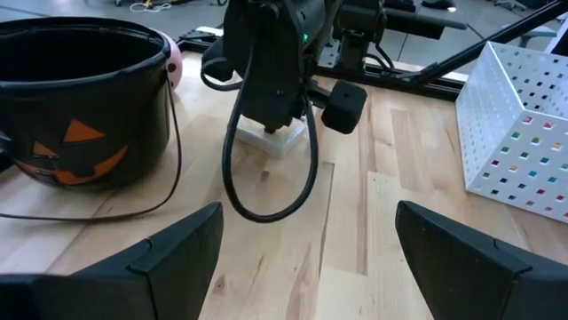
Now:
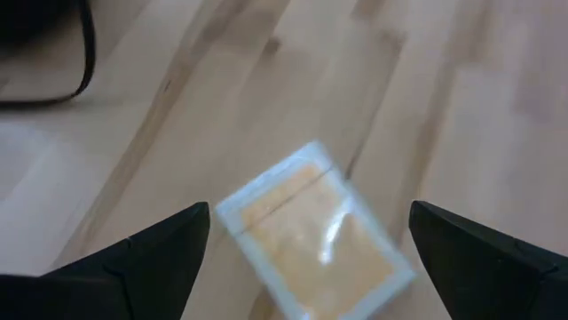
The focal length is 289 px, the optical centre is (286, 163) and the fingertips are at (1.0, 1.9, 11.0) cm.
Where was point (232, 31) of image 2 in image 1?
[242, 170]
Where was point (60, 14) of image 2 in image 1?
[149, 170]
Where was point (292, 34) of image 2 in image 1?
[274, 168]
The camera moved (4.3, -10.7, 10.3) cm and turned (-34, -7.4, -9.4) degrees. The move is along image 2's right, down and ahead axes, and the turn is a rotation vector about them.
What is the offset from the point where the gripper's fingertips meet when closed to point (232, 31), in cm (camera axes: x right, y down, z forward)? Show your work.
Match in image 1: (242, 170)
Lens distortion: small
Without the rotation = (242, 170) rotated by (34, 7.4, 9.4) degrees = (291, -26)
Shift in x = 291 - 232 = 59 px
Pixels from centre = 291 - 286 = 5 px
Depth = (focal length × move right - pixels from centre × move ahead) / shift = (289 × 4.3 - 5 × 10.3) / 59 = (1242.7 - 51.5) / 59 = 1191.2 / 59 = 20.2 cm
Right of the camera = (x - centre x) × depth / focal length = (232 - 286) × 20.2 / 289 = -3.8 cm
Down from the camera = (y - centre y) × depth / focal length = (31 - 163) × 20.2 / 289 = -9.2 cm
Offset = (right, down, depth) - fingertips = (-3.8, -9.2, 20.2) - (1.0, 1.9, 11.0) = (-4.8, -11.1, 9.2) cm
Between the fingers? no
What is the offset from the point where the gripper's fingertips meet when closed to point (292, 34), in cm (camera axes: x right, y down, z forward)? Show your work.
Match in image 1: (274, 168)
Lens distortion: small
Without the rotation = (274, 168) rotated by (34, 7.4, 9.4) degrees = (329, -24)
Shift in y = -24 - 34 = -58 px
Pixels from centre = -24 - 163 = -187 px
Depth = (focal length × move down - pixels from centre × move ahead) / shift = (289 × (-10.7) - (-187) × 10.3) / (-58) = (-3092.3 - (-1926.1)) / (-58) = -1166.2 / (-58) = 20.1 cm
Right of the camera = (x - centre x) × depth / focal length = (292 - 286) × 20.1 / 289 = 0.4 cm
Down from the camera = (y - centre y) × depth / focal length = (34 - 163) × 20.1 / 289 = -9.0 cm
Offset = (right, down, depth) - fingertips = (0.4, -9.0, 20.1) - (1.0, 1.9, 11.0) = (-0.6, -10.9, 9.1) cm
Between the fingers? no
